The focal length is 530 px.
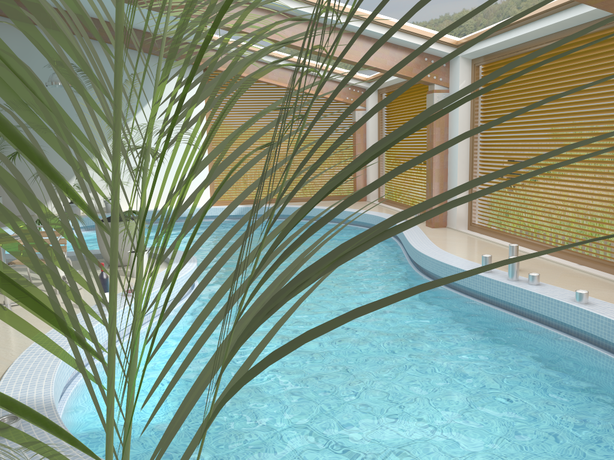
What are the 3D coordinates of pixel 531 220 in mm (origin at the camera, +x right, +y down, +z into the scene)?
(7026, -291, 16637)

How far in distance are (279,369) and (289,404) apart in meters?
0.62

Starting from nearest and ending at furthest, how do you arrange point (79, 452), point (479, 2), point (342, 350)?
point (79, 452) → point (342, 350) → point (479, 2)

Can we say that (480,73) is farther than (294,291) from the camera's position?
Yes

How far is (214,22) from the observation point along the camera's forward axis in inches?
14.0

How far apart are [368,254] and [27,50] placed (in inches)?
394

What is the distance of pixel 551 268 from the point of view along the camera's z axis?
6.69 metres

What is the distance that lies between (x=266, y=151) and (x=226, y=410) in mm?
3404

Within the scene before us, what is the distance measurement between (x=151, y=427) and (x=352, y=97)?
12034 millimetres

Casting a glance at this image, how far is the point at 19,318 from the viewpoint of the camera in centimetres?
30

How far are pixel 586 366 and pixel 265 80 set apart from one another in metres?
11.2

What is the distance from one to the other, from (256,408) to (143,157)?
12.4ft

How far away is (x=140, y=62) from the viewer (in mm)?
13491

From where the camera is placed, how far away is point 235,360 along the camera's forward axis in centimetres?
472

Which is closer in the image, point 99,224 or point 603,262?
point 99,224

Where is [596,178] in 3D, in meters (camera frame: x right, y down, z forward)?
(3.73, -0.66, 6.85)

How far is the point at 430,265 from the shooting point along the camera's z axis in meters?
7.19

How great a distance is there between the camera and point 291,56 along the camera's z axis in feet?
2.84

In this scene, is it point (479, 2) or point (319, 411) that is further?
point (479, 2)

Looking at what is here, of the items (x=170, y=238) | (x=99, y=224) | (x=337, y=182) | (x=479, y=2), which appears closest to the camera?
(x=337, y=182)

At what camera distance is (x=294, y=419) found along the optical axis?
3684 mm

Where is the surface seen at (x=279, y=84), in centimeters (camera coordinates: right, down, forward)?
(-71, -381, 1393)

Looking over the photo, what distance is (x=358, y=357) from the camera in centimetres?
473
